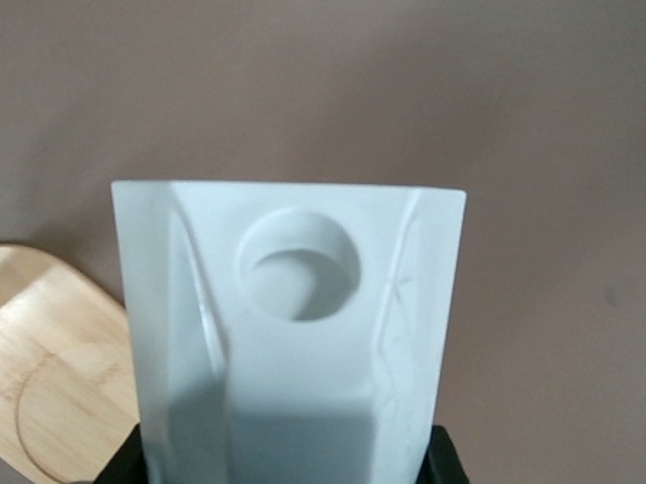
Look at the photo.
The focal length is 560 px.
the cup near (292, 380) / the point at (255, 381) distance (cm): 1.0
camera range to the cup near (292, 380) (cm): 14.4
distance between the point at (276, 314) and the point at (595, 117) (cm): 40.0
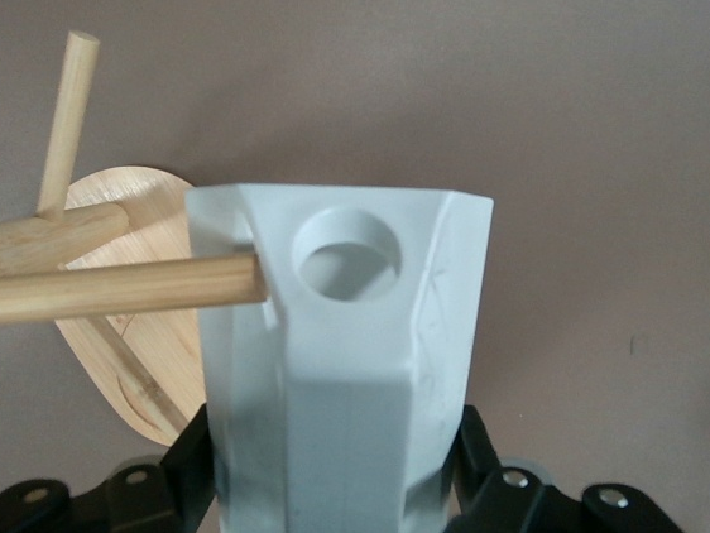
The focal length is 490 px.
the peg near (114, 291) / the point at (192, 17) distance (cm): 31.0
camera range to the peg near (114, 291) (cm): 9.8
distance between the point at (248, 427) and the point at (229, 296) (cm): 4.3
